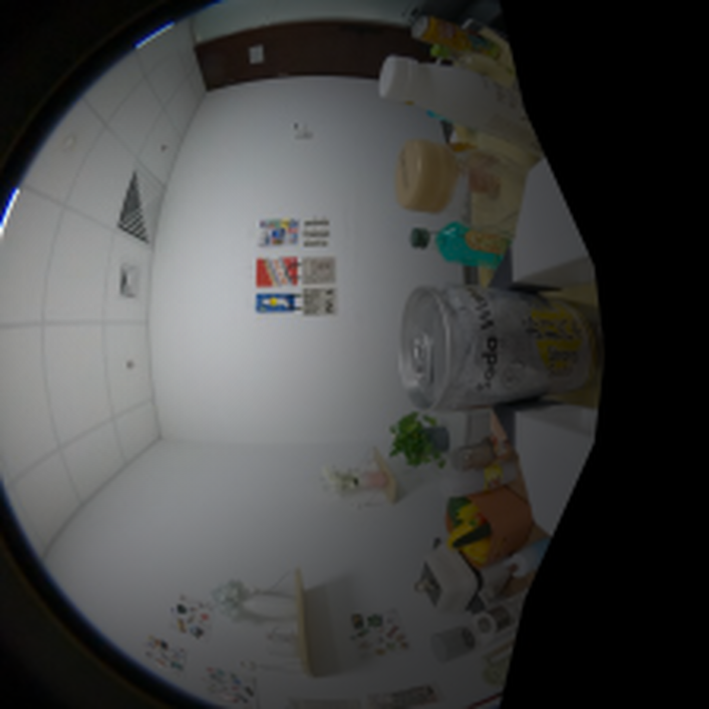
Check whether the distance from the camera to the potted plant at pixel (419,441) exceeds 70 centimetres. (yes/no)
Yes.
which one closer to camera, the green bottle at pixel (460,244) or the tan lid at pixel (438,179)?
The tan lid.
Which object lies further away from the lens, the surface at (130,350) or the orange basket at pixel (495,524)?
The surface at (130,350).
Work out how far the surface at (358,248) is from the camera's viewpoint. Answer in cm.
188 centimetres.
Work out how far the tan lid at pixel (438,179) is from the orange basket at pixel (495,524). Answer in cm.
65 centimetres.
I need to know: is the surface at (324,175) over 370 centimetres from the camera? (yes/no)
No.
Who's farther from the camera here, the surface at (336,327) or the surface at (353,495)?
The surface at (336,327).
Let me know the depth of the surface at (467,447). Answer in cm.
59 centimetres.
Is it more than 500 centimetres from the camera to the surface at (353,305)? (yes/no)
No.
